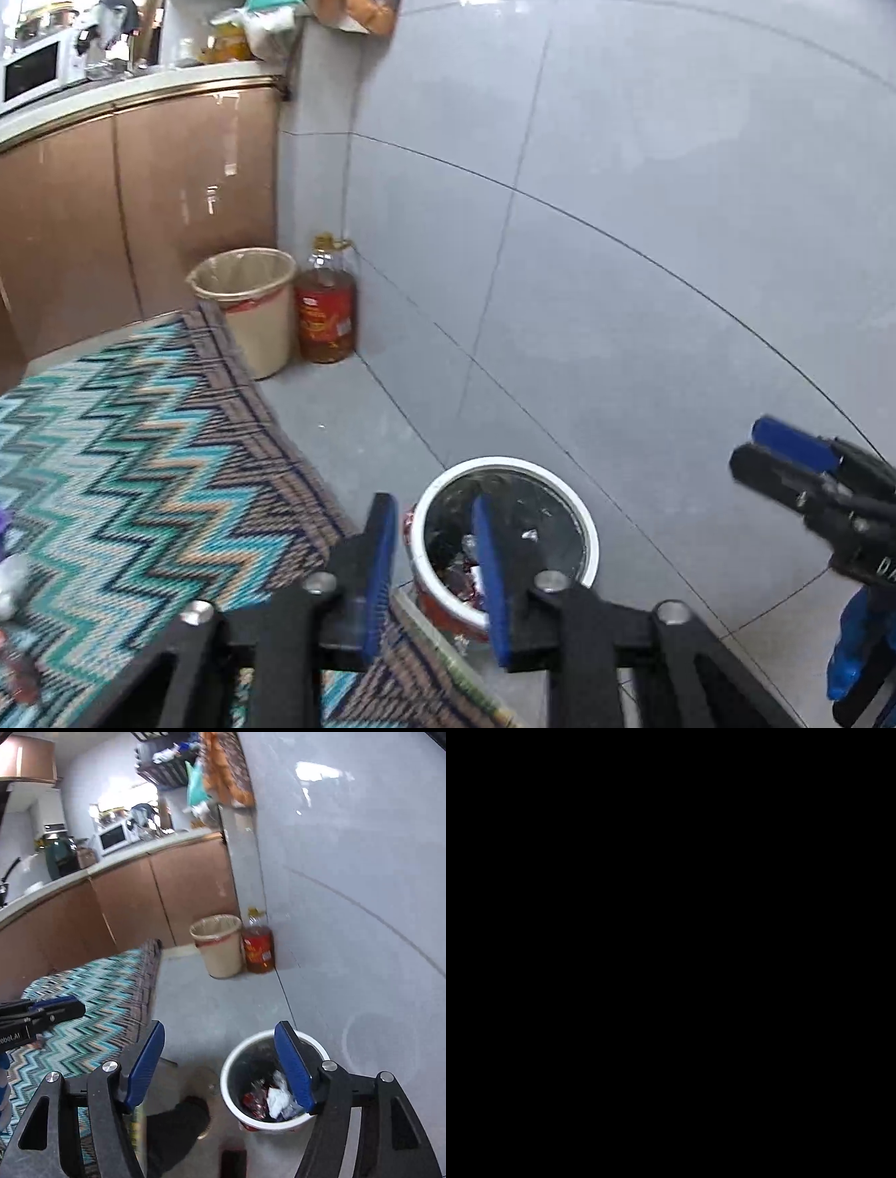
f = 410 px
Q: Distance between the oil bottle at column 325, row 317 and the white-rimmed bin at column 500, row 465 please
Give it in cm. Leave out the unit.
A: 64.9
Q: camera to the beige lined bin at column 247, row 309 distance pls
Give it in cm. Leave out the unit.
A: 83.9
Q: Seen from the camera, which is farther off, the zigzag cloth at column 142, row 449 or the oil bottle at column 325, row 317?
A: oil bottle
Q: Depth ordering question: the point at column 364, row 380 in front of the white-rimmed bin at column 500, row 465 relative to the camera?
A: Nope.
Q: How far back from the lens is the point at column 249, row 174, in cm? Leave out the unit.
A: 94.5
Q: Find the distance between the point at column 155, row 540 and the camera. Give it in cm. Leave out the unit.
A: 19.9
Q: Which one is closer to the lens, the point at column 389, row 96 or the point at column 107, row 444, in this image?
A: point at column 107, row 444
